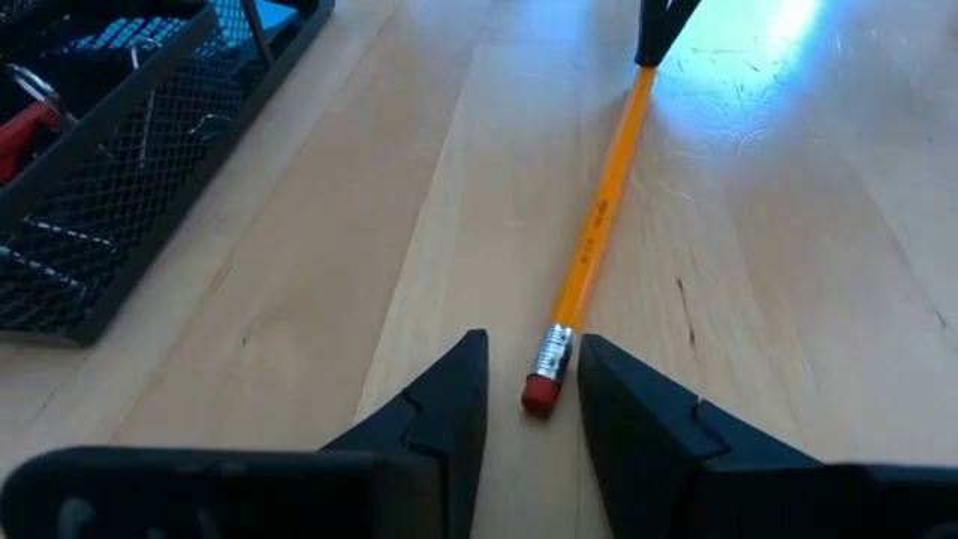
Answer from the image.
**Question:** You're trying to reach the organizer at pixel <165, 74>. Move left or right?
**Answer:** left

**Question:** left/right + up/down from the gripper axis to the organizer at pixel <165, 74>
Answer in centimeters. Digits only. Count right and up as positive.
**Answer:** (-10.4, 6.3)

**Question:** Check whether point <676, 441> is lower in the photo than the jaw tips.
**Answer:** yes

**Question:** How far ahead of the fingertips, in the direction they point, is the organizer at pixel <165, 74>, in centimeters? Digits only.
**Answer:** 5.6

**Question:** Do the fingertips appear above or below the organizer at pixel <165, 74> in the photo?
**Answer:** below

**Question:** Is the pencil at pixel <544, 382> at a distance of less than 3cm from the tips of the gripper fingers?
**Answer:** yes

